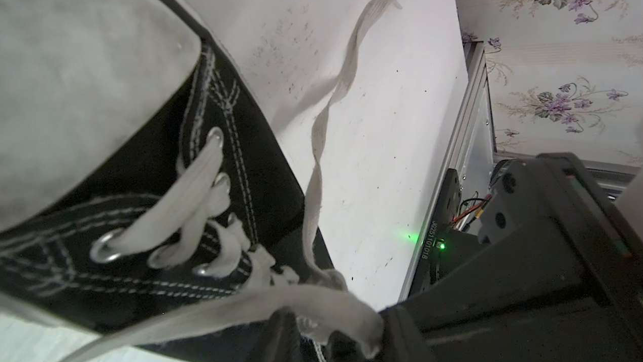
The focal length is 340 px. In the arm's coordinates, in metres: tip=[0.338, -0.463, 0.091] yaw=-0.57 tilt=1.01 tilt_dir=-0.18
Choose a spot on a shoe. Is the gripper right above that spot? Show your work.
Shoe: at (76, 172)
Where the gripper would land: (343, 324)
Error right in the image: about -0.045 m
Error up in the image: about 0.045 m
Image right, in the arm's axes = (cos(yaw), sin(yaw)) = (cos(-0.57), sin(-0.57)) = (0.842, -0.540)
Image up, in the arm's axes = (-sin(yaw), cos(yaw)) = (0.540, 0.842)
Move = error right * image right + error up * image up = -0.045 * (0.842, -0.540) + 0.045 * (0.540, 0.842) = (-0.014, 0.062) m
New position = tip + move = (0.338, -0.463) + (-0.014, 0.062) = (0.324, -0.401) m
Length of the move = sqrt((-0.014)^2 + 0.062^2) = 0.064 m
Lined up (within 0.02 m)? 0.064 >= 0.02, so no
